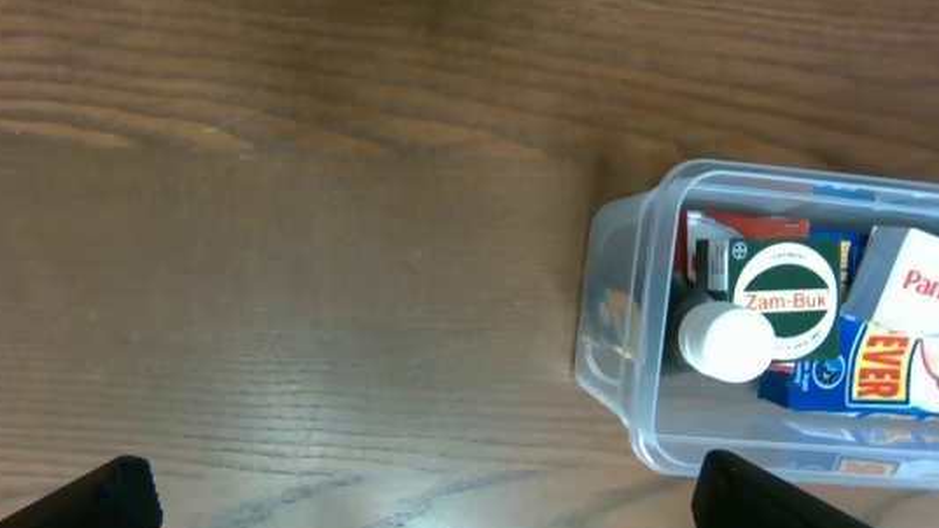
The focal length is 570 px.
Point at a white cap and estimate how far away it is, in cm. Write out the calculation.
Pixel: (721, 338)
Opposite edges: (713, 378), (737, 307)
Size in the image = √((737 - 713)² + (378 - 307)²) = 75 px
Physical size ≈ 3.0 cm
Distance from the camera = focal length × physical size / size in the image = 570 × 3.0 / 75 = 22.8 cm
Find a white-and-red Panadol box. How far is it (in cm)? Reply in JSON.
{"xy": [932, 291], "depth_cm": 29.0}
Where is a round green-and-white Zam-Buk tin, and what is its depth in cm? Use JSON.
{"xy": [784, 299], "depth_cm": 27.1}
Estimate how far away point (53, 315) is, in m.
0.302
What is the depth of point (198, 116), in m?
0.302
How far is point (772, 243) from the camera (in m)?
0.271
